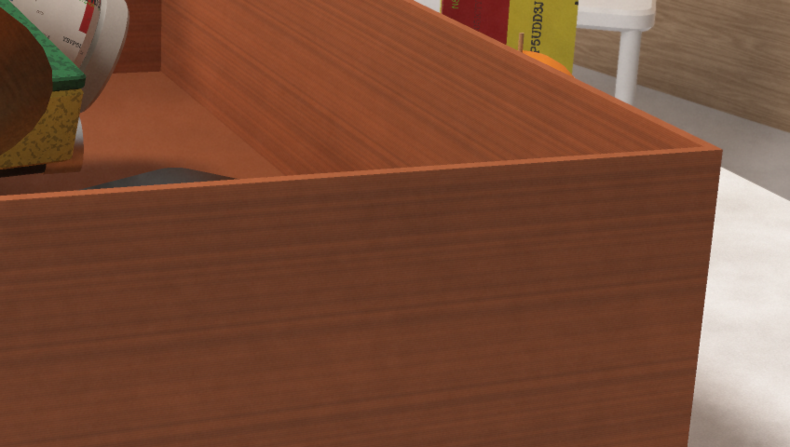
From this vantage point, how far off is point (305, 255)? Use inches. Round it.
The depth is 18 inches.
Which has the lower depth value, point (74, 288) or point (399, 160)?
Pretty sure it's point (74, 288).
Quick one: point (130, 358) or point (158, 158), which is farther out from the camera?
I think point (158, 158).
